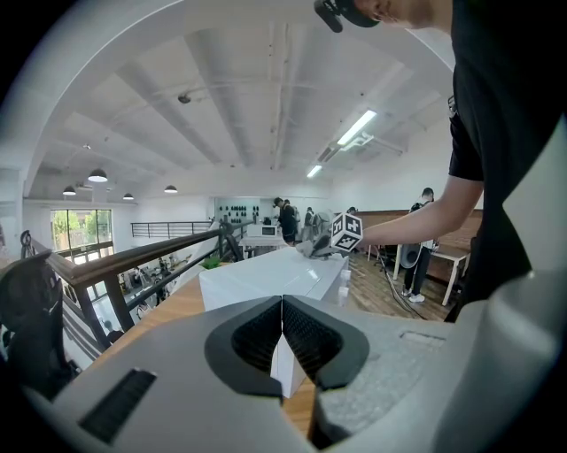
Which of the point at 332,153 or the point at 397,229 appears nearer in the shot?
the point at 397,229

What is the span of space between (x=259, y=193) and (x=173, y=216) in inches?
167.33

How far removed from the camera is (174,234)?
545.8 cm

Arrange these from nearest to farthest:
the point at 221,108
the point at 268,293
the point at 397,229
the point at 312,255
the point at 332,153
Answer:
1. the point at 268,293
2. the point at 397,229
3. the point at 312,255
4. the point at 221,108
5. the point at 332,153

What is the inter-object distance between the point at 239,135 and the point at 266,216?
328.2 centimetres

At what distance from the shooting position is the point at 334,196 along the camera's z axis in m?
5.614

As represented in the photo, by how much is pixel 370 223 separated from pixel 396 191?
1.290m

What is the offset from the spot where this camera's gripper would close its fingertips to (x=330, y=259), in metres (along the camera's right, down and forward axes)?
(0.171, 0.067, 0.368)

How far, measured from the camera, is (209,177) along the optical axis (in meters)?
5.201

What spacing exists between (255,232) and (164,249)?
2.109 m

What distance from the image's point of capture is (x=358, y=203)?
4.217 metres

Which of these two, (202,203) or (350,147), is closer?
(350,147)

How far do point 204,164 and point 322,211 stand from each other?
18.426ft

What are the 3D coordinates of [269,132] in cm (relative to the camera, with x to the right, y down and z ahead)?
(-37.0, -269.6, 329.9)

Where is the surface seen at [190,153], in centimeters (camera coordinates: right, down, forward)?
(-346.3, -280.2, 408.4)

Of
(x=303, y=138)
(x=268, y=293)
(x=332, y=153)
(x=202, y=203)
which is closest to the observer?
(x=268, y=293)

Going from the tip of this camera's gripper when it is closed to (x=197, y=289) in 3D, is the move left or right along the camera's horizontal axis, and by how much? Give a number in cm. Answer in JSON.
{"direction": "left", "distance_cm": 52.0}

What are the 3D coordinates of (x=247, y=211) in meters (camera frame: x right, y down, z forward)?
(-1.546, -0.691, 5.732)

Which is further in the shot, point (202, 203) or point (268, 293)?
point (202, 203)

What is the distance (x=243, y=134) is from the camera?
133.99 inches

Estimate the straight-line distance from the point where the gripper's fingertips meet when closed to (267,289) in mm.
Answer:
179

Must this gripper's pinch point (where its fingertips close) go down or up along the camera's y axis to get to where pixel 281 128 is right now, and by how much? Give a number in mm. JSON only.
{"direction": "up", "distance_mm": 2550}

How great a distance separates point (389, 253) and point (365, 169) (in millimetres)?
2772

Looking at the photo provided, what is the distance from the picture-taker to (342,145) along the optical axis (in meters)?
2.645

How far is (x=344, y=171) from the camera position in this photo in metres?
4.919

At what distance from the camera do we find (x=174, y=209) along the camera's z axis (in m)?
5.223

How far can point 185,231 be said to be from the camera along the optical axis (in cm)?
554.4
